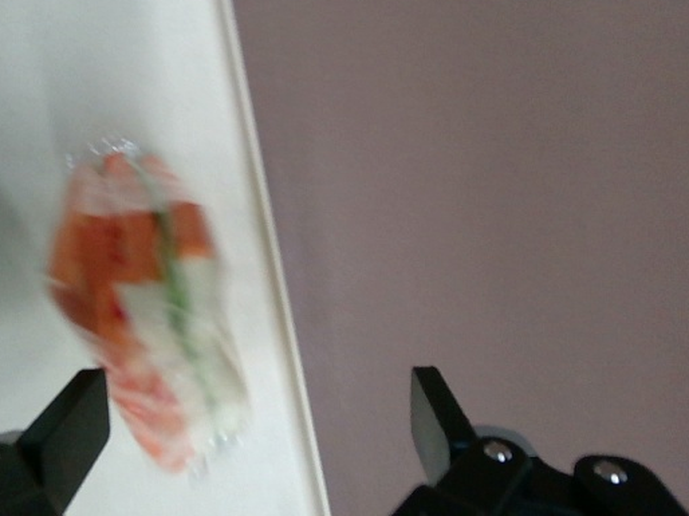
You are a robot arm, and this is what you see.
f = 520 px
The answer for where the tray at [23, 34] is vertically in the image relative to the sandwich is up.
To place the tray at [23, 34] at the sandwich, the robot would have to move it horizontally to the right in the image.
